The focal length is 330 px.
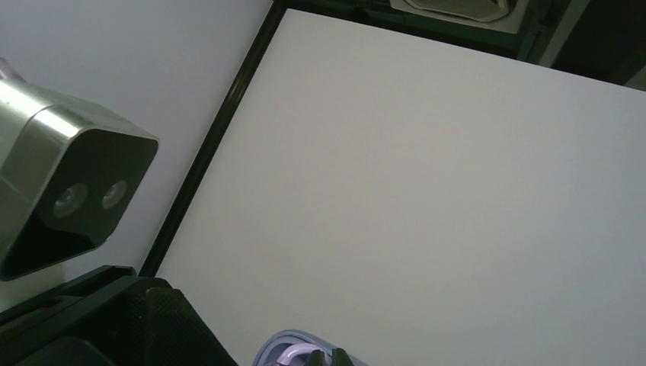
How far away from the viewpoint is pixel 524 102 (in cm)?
62.8

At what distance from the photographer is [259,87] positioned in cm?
85.1

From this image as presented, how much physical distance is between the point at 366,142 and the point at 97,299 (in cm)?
65.2

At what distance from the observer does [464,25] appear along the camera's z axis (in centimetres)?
244.1

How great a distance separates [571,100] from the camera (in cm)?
60.2

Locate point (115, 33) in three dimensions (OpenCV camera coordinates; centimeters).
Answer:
(-35.8, -26.4, 57.4)

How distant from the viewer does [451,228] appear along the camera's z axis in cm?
63.5

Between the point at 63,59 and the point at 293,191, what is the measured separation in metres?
0.478

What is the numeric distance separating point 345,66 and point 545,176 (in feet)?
1.546

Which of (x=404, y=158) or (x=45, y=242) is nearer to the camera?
(x=45, y=242)

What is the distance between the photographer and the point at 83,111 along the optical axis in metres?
0.080

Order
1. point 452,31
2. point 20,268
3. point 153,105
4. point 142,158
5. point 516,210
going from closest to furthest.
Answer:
point 20,268, point 142,158, point 516,210, point 153,105, point 452,31

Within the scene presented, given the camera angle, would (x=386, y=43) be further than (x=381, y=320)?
Yes

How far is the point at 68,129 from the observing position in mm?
71

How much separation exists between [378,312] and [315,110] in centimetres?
46.6

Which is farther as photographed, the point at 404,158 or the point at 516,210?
the point at 404,158

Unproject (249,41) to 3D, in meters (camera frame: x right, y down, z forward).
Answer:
(-0.181, -0.371, 0.855)

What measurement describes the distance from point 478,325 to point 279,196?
18.94 inches

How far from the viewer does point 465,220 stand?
62.9cm

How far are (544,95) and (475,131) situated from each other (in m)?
0.136

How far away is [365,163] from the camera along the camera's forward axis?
0.716m

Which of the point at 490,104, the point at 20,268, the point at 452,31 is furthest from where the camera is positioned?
the point at 452,31

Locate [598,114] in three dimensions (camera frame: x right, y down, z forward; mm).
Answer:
(500, -124, 584)
